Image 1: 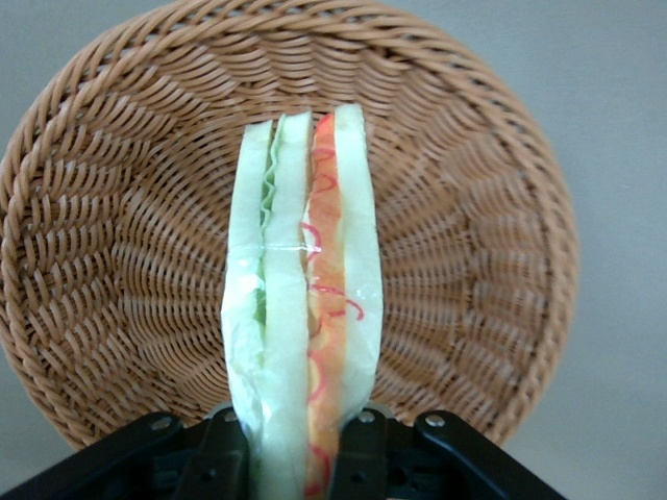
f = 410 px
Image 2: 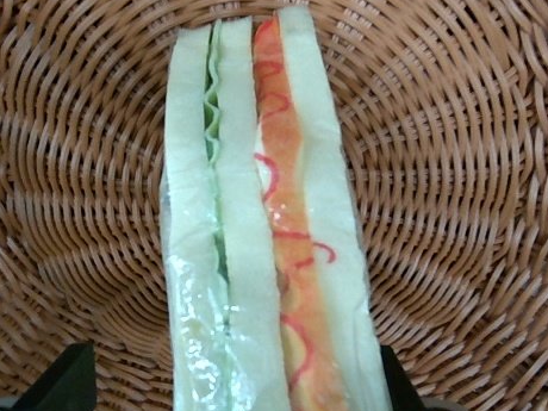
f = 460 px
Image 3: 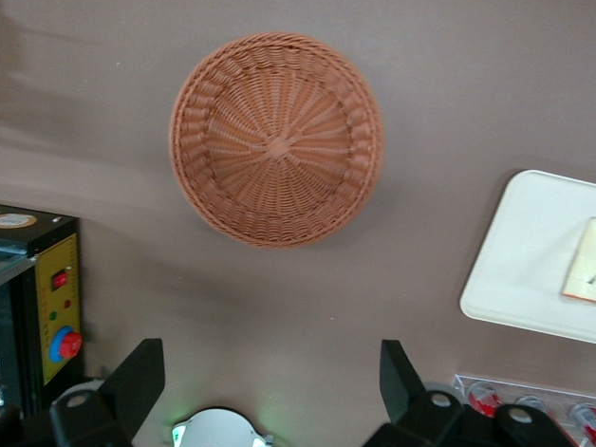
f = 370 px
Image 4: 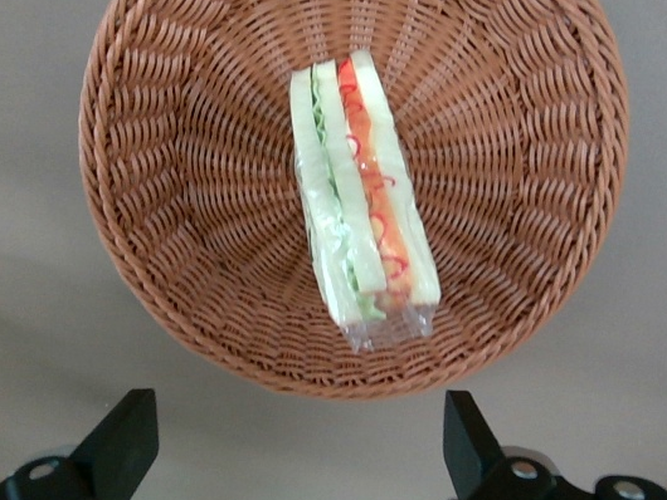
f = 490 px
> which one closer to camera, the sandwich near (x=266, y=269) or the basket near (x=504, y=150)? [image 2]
the sandwich
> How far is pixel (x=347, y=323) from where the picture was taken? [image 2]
~4.3 in
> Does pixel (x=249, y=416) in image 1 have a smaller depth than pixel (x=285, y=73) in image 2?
yep
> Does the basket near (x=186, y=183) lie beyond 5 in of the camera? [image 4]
yep
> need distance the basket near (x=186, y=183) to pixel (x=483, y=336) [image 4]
~8.4 in
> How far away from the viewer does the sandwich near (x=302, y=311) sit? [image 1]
~4.6 in
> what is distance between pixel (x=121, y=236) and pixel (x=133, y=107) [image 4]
~2.9 in
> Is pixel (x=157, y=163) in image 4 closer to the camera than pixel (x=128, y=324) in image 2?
nope
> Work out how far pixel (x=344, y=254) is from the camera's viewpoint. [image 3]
~24.1 in
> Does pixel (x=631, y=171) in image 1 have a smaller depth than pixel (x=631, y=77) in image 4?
yep
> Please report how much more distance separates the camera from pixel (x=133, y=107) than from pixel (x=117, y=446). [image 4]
~5.8 in
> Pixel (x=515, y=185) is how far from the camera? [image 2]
~7.4 in
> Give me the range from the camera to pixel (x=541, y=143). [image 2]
~7.1 in
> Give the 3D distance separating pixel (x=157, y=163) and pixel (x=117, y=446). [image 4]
~8.3 in
